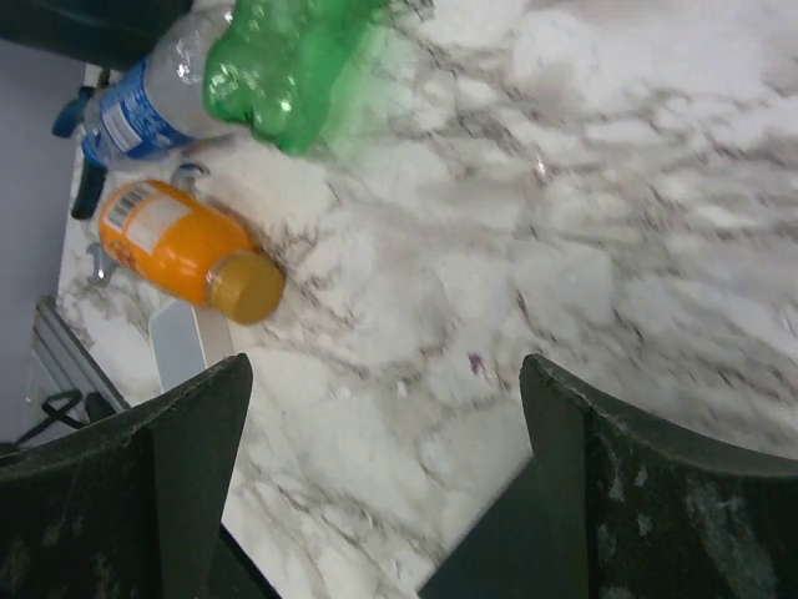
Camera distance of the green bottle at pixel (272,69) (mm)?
approximately 222 mm
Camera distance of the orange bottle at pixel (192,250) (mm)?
approximately 277 mm
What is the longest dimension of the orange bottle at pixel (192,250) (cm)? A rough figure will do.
approximately 12 cm
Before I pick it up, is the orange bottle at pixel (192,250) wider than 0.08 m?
no
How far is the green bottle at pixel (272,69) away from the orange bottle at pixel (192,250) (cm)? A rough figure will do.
approximately 11 cm
